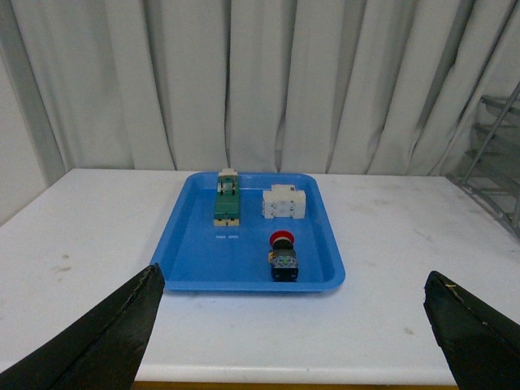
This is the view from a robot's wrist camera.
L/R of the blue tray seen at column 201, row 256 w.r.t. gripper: left
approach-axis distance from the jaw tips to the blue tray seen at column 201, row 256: 0.309 m
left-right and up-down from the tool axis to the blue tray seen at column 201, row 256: left by 0.098 m / down by 0.253 m
